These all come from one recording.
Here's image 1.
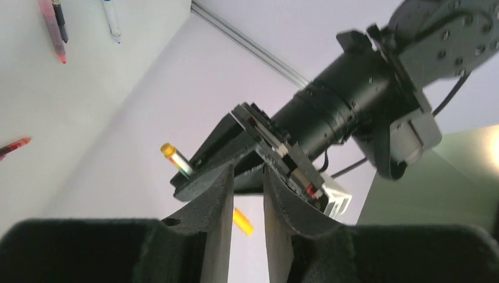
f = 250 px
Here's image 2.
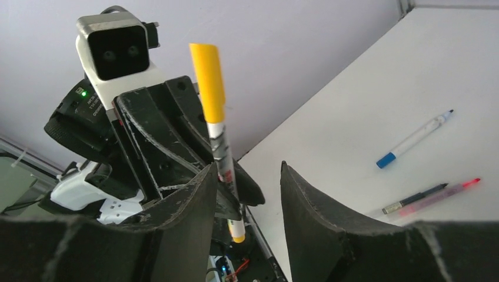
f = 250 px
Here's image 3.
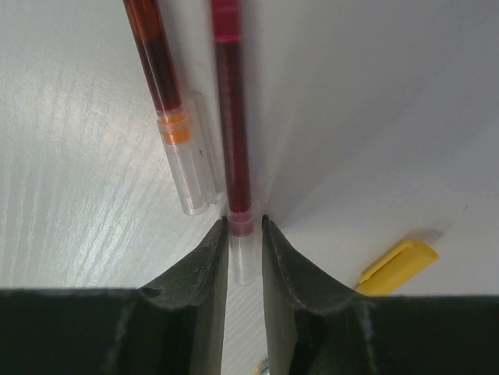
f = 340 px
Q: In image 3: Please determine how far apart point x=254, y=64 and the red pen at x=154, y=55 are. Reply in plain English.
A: Around 33 mm, point to point.
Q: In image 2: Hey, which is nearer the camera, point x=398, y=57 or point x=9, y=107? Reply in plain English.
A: Looks like point x=9, y=107.
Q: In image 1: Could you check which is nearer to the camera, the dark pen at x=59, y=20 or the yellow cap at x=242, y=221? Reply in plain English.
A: I'd say the yellow cap.
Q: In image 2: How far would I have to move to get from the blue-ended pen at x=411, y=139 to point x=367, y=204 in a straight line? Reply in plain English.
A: It's about 149 mm.
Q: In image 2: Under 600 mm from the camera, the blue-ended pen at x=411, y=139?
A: Yes
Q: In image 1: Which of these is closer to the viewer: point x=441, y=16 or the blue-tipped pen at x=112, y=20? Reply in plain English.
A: Point x=441, y=16 is closer to the camera.
